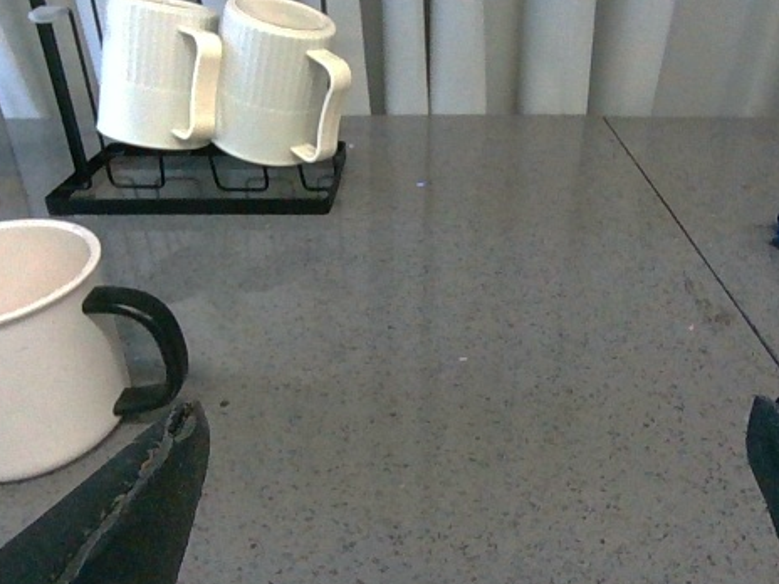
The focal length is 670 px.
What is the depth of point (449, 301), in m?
0.416
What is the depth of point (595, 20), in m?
0.719
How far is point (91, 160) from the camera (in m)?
0.603
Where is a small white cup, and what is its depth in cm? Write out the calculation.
Position in the image: (277, 106)
Edge pixels: (278, 164), (289, 0)
Apparent span = √((289 − 278)² + (164 − 0)²) = 164 px
Actual span ≈ 11.6 cm
Depth = focal length × actual span / apparent span = 670 × 11.6 / 164 = 47.4 cm
